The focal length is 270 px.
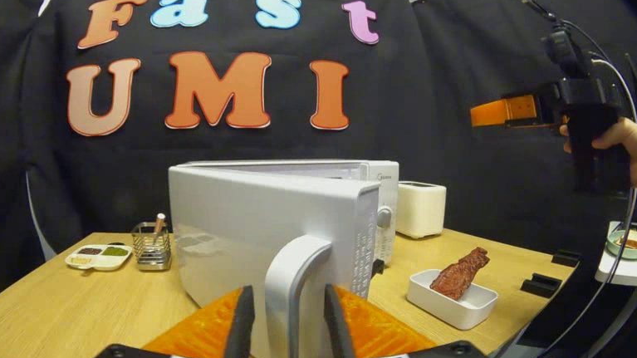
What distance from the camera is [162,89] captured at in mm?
752

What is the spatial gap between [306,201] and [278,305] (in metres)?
0.073

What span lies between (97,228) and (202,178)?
85.9 cm

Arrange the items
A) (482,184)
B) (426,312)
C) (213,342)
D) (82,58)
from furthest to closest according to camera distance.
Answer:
1. (482,184)
2. (82,58)
3. (426,312)
4. (213,342)

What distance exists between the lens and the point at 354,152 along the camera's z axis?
3.410 feet

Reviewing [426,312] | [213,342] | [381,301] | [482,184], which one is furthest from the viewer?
[482,184]

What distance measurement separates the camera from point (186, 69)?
0.773 m

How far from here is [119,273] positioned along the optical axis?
41.9 cm

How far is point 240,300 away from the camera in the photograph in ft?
0.402

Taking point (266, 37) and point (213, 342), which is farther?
point (266, 37)

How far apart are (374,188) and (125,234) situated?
34.87 inches

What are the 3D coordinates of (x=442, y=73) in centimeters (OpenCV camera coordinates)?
(61.1, -55.9, 108.6)

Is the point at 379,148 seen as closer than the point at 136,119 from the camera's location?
No

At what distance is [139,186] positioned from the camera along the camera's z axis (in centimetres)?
77.0

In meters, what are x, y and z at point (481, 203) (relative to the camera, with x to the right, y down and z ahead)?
(0.695, 0.121, 0.973)

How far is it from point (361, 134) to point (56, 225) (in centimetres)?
132.8

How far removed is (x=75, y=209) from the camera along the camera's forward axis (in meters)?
0.693

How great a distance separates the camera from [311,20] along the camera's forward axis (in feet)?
3.056

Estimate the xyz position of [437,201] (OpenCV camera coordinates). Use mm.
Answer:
(349, 75, 722)

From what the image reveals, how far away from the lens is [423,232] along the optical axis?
0.725 metres

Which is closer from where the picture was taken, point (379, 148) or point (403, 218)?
point (403, 218)

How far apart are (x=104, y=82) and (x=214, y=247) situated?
89.6 cm

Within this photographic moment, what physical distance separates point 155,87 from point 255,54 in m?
0.389
